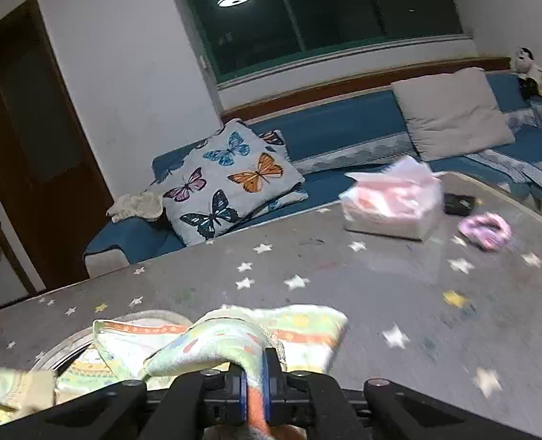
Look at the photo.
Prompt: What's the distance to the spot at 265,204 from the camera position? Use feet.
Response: 5.2 feet

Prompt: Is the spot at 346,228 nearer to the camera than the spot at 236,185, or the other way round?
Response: The spot at 346,228

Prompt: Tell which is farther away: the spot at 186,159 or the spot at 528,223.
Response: The spot at 186,159

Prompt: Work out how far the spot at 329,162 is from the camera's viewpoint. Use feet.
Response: 6.1 feet

